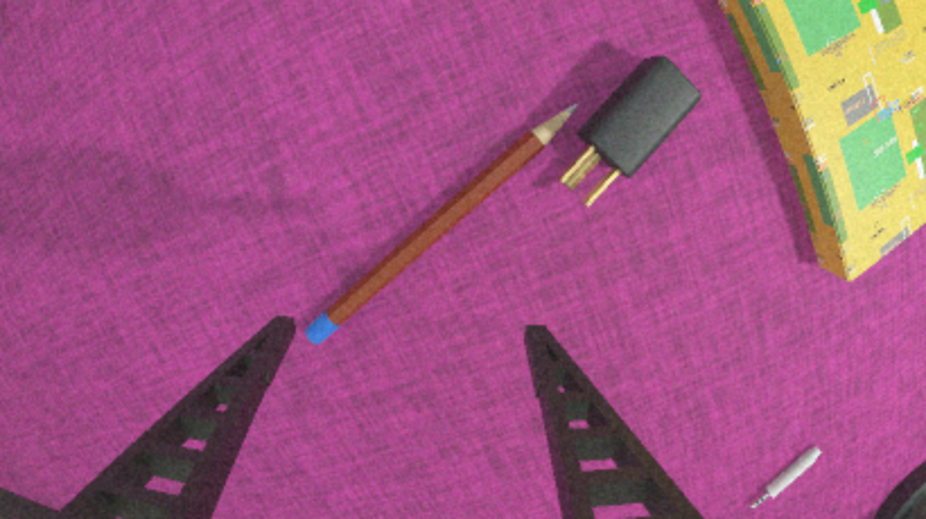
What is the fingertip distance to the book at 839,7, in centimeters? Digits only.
20
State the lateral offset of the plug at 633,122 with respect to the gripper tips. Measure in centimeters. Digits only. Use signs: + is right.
+7
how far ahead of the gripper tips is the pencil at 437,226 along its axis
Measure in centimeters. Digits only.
8
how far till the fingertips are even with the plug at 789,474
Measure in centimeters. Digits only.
6
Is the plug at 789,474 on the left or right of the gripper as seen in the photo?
right
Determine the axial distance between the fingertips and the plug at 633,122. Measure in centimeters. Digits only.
6
